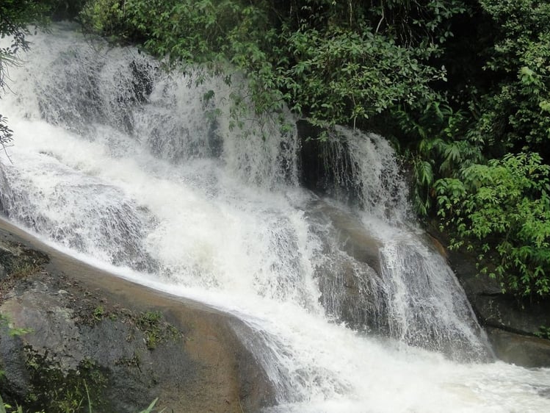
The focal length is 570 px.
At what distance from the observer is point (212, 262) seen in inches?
358

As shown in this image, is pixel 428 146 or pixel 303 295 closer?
pixel 303 295

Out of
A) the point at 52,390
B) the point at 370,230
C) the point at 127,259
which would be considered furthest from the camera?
the point at 370,230

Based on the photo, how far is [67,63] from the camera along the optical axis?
480 inches

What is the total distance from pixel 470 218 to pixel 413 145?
7.02ft

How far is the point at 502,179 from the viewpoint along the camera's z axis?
957 cm

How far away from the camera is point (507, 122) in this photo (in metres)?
10.7

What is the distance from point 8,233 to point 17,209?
1499mm

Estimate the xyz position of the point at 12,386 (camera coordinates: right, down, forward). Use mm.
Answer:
(-2537, 1738, 5517)

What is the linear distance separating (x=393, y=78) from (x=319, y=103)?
1449mm

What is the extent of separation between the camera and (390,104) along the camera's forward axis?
10.1 m

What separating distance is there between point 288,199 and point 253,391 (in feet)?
16.6

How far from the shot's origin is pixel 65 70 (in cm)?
1209

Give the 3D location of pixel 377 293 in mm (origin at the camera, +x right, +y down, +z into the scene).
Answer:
(1585, 1351, 8928)

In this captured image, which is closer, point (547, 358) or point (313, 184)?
point (547, 358)

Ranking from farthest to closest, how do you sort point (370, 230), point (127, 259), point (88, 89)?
point (88, 89), point (370, 230), point (127, 259)

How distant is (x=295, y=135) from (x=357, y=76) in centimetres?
212

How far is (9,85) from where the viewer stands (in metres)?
11.7

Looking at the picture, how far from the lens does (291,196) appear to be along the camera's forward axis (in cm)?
1123

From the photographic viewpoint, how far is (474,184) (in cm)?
991

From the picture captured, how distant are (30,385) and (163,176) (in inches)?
231

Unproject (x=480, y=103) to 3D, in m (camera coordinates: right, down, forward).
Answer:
(3.97, -1.98, 11.12)
